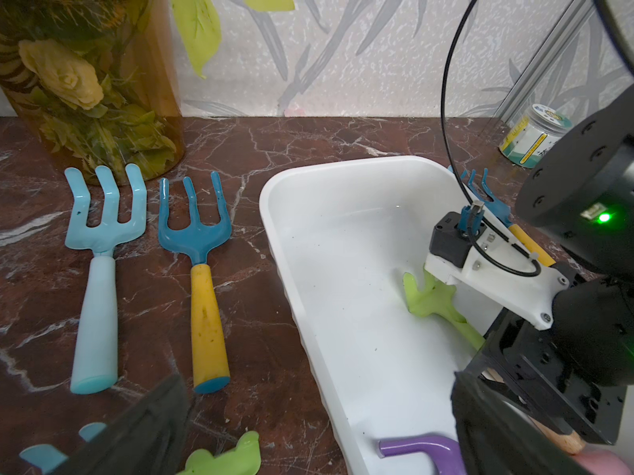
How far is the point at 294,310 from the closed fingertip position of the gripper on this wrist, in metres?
0.09

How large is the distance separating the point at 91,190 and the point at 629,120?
1.364ft

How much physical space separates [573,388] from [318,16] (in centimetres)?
50.0

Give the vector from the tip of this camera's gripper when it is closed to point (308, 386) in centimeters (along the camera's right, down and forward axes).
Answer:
(-0.7, 6.7, 12.8)

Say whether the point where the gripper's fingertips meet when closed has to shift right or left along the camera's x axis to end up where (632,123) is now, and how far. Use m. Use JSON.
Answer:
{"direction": "right", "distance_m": 0.119}

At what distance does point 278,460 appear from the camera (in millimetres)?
192

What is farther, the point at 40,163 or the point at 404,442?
the point at 40,163

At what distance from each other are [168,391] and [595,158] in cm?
17.9

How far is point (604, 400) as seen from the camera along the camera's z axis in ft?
0.52

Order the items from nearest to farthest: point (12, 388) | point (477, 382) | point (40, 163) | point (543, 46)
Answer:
point (477, 382) < point (12, 388) < point (40, 163) < point (543, 46)

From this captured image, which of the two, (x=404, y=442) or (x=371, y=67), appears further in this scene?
(x=371, y=67)

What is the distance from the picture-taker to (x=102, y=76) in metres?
0.25

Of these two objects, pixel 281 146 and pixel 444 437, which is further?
pixel 281 146

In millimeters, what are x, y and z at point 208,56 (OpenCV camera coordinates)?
(-80, -125, 196)

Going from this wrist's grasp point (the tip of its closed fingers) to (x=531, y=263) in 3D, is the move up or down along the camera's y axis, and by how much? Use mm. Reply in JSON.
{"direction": "up", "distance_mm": 32}

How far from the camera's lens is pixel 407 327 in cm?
27.0

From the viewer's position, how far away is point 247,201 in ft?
1.09

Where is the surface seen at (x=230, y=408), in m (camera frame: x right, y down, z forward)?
(-0.066, 0.122, 0.204)

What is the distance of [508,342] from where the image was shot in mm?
185

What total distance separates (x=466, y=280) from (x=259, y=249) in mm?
199

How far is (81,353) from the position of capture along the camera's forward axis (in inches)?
7.38

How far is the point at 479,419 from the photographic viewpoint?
0.08 meters

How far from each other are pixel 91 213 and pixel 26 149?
0.13m

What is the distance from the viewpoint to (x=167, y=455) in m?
0.08

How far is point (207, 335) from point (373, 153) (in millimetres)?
369

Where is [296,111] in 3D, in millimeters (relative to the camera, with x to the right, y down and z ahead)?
(-39, -224, 504)

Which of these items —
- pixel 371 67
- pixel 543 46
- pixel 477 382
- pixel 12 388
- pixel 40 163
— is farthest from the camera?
pixel 543 46
